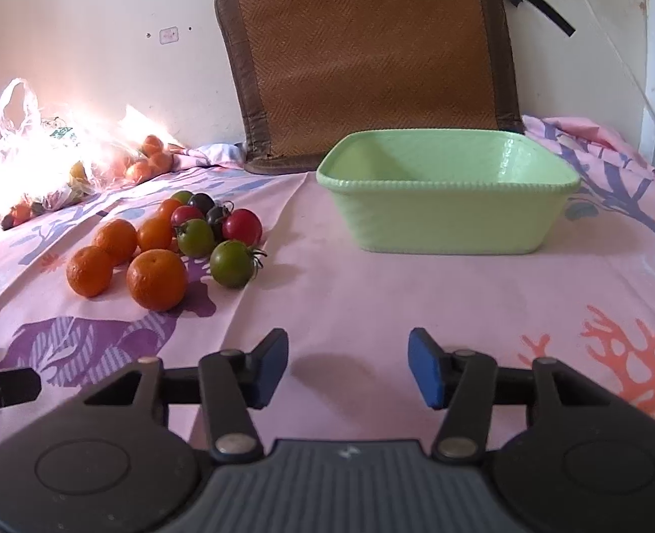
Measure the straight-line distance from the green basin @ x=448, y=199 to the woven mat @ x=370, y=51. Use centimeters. 33 centimeters
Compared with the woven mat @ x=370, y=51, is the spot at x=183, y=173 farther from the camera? Yes
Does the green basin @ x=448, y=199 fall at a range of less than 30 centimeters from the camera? Yes
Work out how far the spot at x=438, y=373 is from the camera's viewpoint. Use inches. 4 inches
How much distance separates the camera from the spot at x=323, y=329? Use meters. 0.19 meters
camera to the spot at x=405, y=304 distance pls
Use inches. 8 inches
